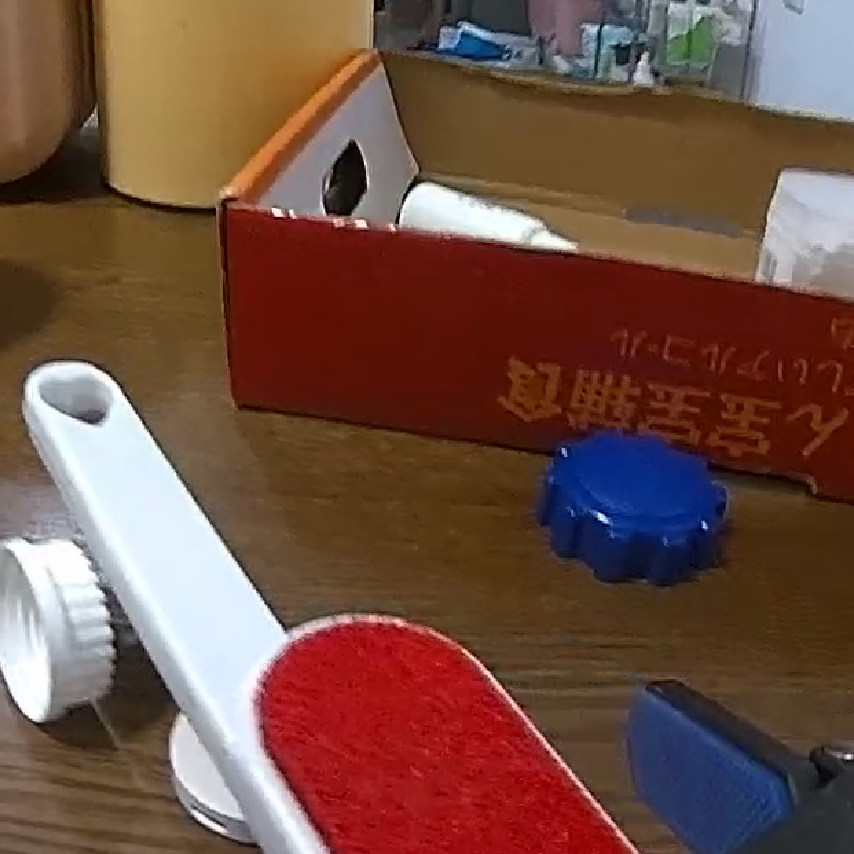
Question: will need to grip the blue scalloped cap at pixel (630, 508), how wide is it
[A] 15.3 inches [B] 2.1 inches [C] 4.1 inches [D] 7.9 inches
Answer: [B]

Question: Which one's nearer, the box or the white lint brush?
[A] the white lint brush [B] the box
Answer: [A]

Question: i need the depth for the blue scalloped cap at pixel (630, 508)
[A] 10.7 inches [B] 22.1 inches [C] 5.2 inches
Answer: [A]

